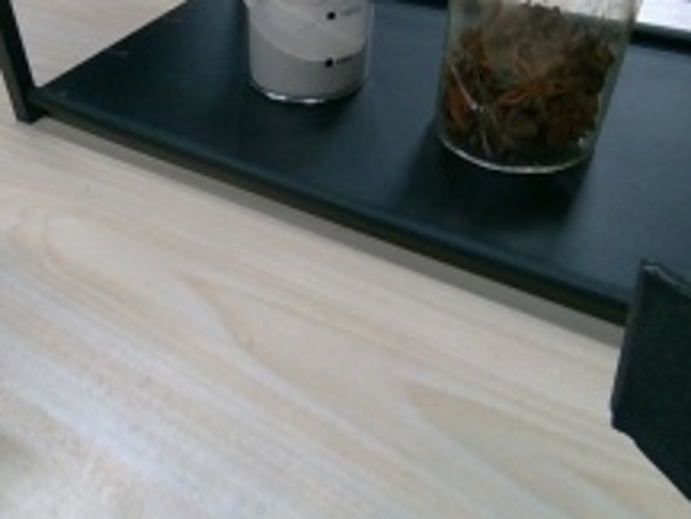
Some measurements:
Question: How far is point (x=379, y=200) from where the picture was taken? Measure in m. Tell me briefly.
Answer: Close to 0.270 metres.

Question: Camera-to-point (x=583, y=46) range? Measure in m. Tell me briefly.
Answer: The depth is 0.254 metres.

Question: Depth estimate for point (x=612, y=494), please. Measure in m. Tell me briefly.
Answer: Somewhere near 0.195 metres.

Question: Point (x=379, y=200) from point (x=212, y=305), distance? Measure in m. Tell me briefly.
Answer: I get 0.077 metres.

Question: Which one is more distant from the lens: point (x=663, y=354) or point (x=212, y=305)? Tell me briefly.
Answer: Point (x=212, y=305) is further.

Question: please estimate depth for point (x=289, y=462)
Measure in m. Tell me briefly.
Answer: Close to 0.193 metres.

